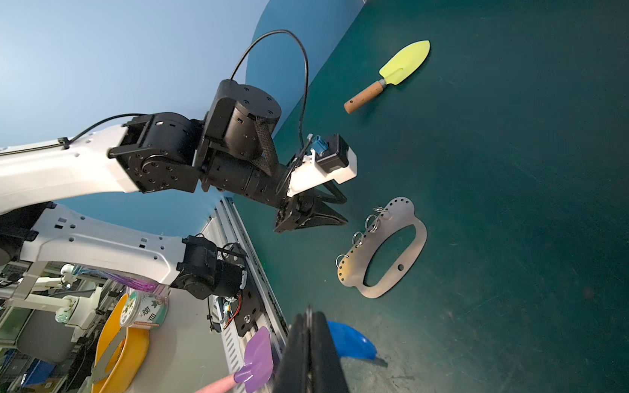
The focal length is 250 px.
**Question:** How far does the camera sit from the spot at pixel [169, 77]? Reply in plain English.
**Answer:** Estimated at 58.9 cm.

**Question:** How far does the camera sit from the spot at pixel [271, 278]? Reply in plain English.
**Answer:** Estimated at 50.0 cm.

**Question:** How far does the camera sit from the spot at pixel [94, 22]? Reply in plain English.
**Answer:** Estimated at 48.6 cm.

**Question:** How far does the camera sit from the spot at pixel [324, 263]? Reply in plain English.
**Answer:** Estimated at 42.9 cm.

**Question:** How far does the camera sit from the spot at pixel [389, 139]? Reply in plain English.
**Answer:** Estimated at 44.1 cm.

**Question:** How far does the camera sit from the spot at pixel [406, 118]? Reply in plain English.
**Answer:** Estimated at 43.6 cm.

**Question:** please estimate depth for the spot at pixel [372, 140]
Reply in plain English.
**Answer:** Somewhere near 46.8 cm.

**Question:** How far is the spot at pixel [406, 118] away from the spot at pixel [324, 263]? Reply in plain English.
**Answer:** Close to 27.0 cm.

